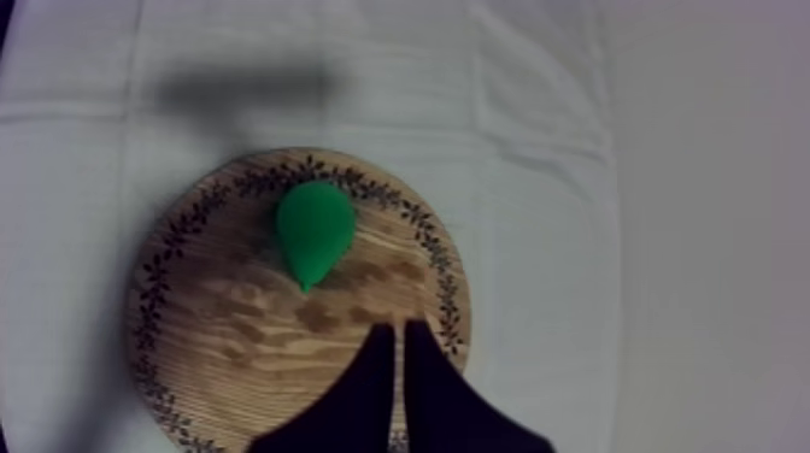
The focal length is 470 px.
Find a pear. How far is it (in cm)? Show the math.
Position in the image: (315, 229)
Endpoints: (295, 186), (334, 265)
Span in the image = √((334 - 295)² + (265 - 186)²) = 88 px
True span ≈ 6.6 cm
Depth = focal length · true span / span in the image = 470 · 6.6 / 88 = 35.2 cm
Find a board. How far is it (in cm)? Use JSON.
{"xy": [241, 351], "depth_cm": 35.5}
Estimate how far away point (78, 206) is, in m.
0.296
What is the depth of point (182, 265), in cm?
33.2
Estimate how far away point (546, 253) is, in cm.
49.2
